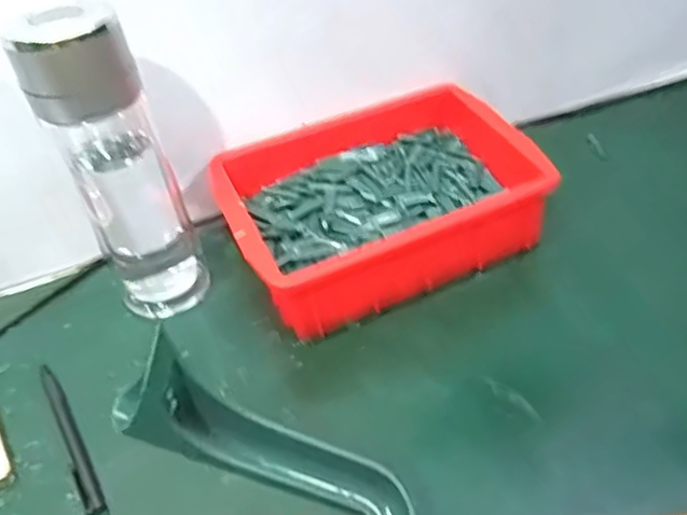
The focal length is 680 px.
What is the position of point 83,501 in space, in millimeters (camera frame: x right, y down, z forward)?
(-160, 152, 457)

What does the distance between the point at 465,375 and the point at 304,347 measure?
0.124 m

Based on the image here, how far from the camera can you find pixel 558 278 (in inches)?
21.69

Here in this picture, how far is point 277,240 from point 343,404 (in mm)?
165

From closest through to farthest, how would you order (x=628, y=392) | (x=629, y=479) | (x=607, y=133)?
(x=629, y=479)
(x=628, y=392)
(x=607, y=133)

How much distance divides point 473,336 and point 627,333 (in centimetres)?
11.6

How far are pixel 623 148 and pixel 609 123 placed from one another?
34mm

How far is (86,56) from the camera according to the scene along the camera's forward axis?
43.4 cm

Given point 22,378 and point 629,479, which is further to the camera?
point 22,378

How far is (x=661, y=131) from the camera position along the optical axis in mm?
680

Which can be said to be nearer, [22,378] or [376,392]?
[376,392]

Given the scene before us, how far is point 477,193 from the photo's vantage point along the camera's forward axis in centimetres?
60.0

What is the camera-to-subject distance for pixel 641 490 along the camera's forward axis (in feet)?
1.348

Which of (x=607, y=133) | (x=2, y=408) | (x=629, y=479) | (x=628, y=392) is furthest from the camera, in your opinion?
(x=607, y=133)

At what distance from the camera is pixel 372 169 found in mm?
621

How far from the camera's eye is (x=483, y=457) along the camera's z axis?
0.436 m

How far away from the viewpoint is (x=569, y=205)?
61.6cm

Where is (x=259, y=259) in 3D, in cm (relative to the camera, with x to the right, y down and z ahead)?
(-5.8, 0.1, 50.0)

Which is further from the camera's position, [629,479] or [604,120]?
[604,120]

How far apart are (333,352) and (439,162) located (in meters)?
0.212

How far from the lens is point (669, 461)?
0.421 meters

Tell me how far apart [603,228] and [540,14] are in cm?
30.9

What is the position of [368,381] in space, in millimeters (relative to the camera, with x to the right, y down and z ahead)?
(19, 89, 493)
